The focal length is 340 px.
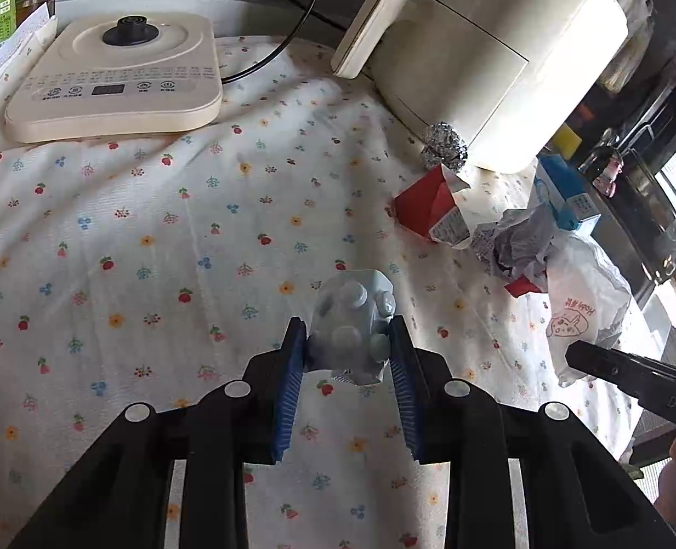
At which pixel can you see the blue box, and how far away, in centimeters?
(564, 197), 19.3 centimeters

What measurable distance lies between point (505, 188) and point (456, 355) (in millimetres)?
229

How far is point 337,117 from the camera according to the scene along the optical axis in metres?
0.278

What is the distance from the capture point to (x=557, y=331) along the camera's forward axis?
19.4 cm

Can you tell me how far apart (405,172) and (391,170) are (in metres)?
0.018

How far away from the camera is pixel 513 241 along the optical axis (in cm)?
23.2

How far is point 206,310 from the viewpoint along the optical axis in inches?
6.03

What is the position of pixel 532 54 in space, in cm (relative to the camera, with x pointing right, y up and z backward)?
(16.9, 18.5, -20.8)

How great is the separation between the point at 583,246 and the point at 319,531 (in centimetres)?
22.3

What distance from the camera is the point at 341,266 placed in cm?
19.7

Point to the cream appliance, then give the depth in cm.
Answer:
(509, 44), 20.6 cm

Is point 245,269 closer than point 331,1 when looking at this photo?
Yes

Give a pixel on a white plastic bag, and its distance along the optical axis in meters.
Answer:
(586, 307), 0.172 meters

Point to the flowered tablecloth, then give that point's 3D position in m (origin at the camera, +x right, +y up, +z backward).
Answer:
(125, 247), at (-0.110, 0.011, -0.149)

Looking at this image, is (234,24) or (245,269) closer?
(245,269)

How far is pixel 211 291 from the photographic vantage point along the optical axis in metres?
0.159

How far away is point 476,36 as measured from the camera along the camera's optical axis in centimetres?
21.5

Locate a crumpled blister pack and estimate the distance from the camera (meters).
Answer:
[353,329], 0.106 meters

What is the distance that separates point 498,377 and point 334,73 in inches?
11.96

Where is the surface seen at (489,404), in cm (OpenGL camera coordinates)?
(3.5, -3.1, -6.8)

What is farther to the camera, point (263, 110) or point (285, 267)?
point (263, 110)

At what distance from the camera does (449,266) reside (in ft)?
0.765
